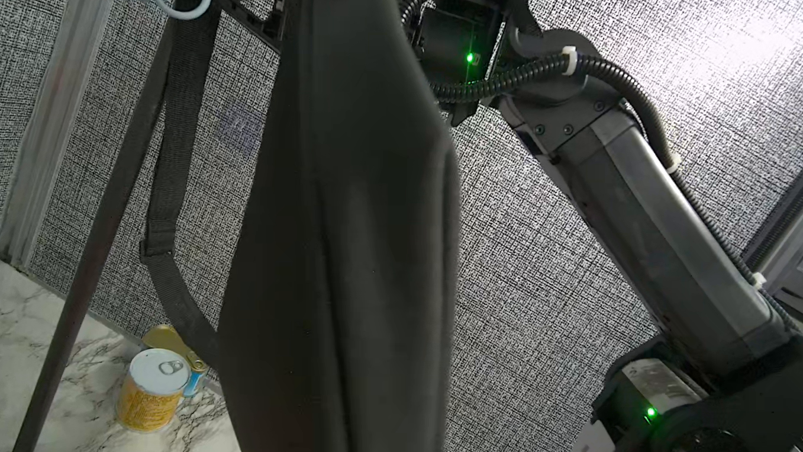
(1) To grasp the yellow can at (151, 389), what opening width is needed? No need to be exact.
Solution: 7 cm wide.
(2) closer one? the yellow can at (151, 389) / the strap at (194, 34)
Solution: The strap is the nearer one.
